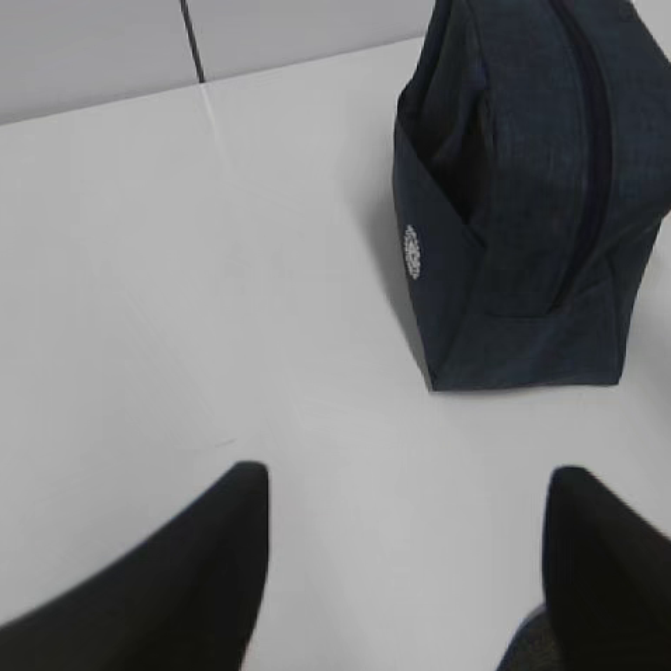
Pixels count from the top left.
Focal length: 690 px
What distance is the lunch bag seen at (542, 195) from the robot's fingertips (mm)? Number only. 236
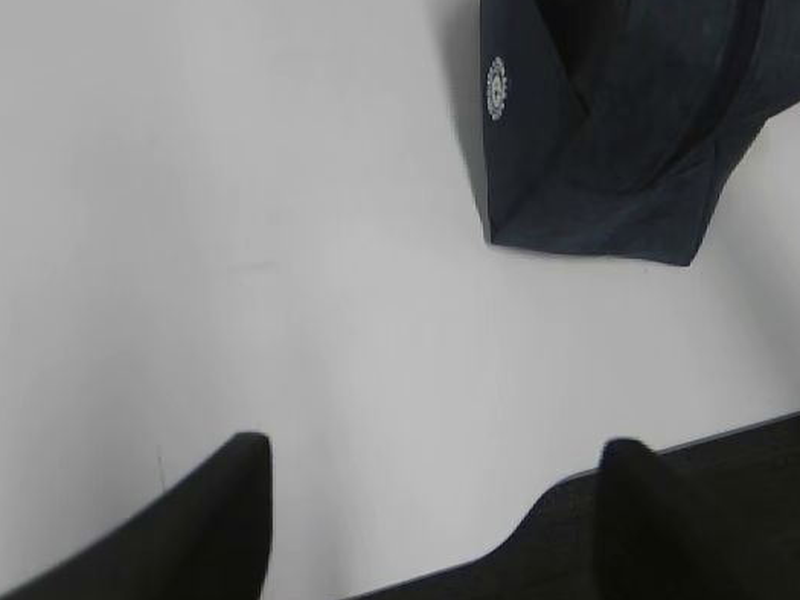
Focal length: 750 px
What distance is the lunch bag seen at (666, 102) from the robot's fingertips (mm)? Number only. 248
